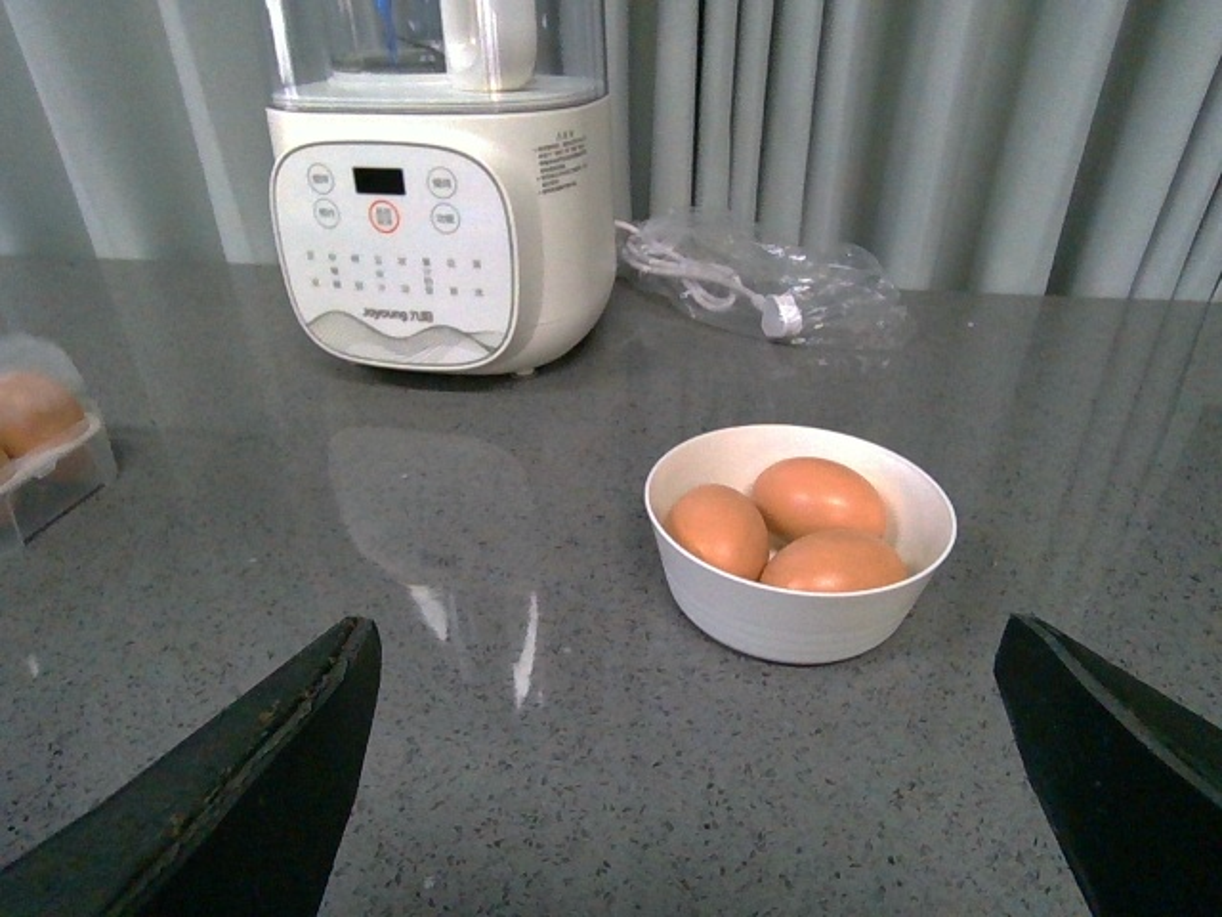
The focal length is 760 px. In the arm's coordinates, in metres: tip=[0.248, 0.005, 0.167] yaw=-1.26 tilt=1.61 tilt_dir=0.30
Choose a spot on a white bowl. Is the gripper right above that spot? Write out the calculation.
White bowl: pixel (783, 625)
Where the gripper would land: below the image
Error right in the image ≈ 0.048 m
Error up in the image ≈ 0.129 m
Image right, in the arm's axes = (cos(yaw), sin(yaw)) = (cos(-1.26), sin(-1.26)) = (0.306, -0.952)
Image up, in the arm's axes = (-sin(yaw), cos(yaw)) = (0.952, 0.306)
Move = error right × image right + error up × image up = 0.048 × (0.306, -0.952) + 0.129 × (0.952, 0.306) = (0.137, -0.006) m
Goal = tip + move = (0.248, 0.005) + (0.137, -0.006) = (0.385, -0.001) m
Distance to move = √(0.137² + (-0.006)²) = 0.137 m
Lined up (within 0.02 m)? 0.137 ≥ 0.02, so no
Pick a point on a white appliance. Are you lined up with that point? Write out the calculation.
White appliance: pixel (443, 220)
Where the gripper would land: below the image
Error right in the image ≈ -0.102 m
Error up in the image ≈ 0.357 m
Image right, in the arm's axes = (cos(yaw), sin(yaw)) = (cos(-1.26), sin(-1.26)) = (0.306, -0.952)
Image up, in the arm's axes = (-sin(yaw), cos(yaw)) = (0.952, 0.306)
Move = error right × image right + error up × image up = -0.102 × (0.306, -0.952) + 0.357 × (0.952, 0.306) = (0.309, 0.206) m
Goal = tip + move = (0.248, 0.005) + (0.309, 0.206) = (0.557, 0.211) m
Distance to move = √(0.309² + 0.206²) = 0.371 m
Lined up (within 0.02 m)? 0.371 ≥ 0.02, so no
